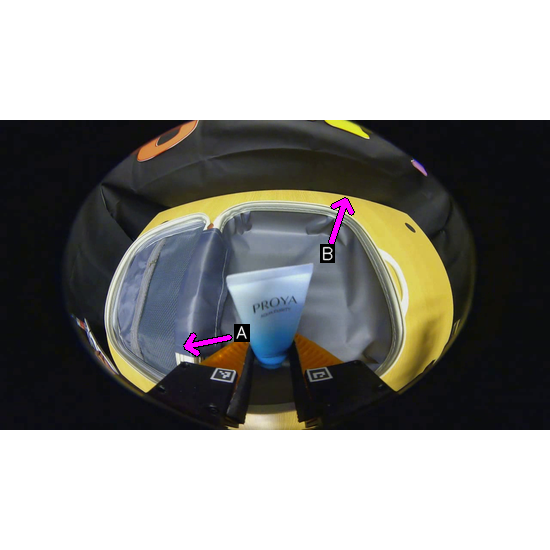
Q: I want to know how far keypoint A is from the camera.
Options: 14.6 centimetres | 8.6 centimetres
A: 8.6 centimetres
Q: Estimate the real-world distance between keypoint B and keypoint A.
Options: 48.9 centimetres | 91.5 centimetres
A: 48.9 centimetres
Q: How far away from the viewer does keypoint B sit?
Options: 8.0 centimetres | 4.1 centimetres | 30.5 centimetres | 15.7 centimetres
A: 30.5 centimetres
